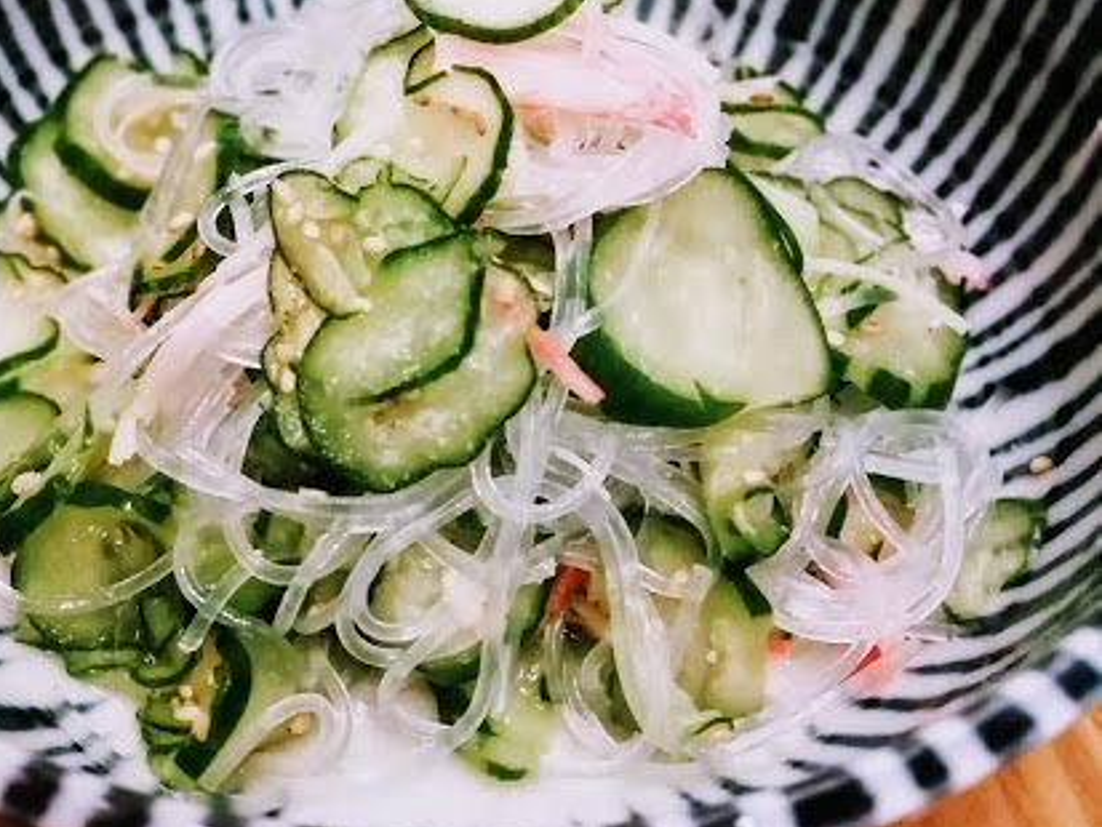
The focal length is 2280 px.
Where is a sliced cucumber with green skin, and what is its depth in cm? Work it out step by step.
Pixel: (700, 310)
Edge pixels: (679, 190), (721, 420)
Size in the image = sqrt((721 - 679)^2 + (420 - 190)^2) = 234 px
True size: about 2.5 cm
Distance from the camera = focal length * true size / size in the image = 2280 * 2.5 / 234 = 24.4 cm
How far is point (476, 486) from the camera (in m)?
0.244
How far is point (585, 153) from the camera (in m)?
0.256
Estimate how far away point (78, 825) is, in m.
0.189
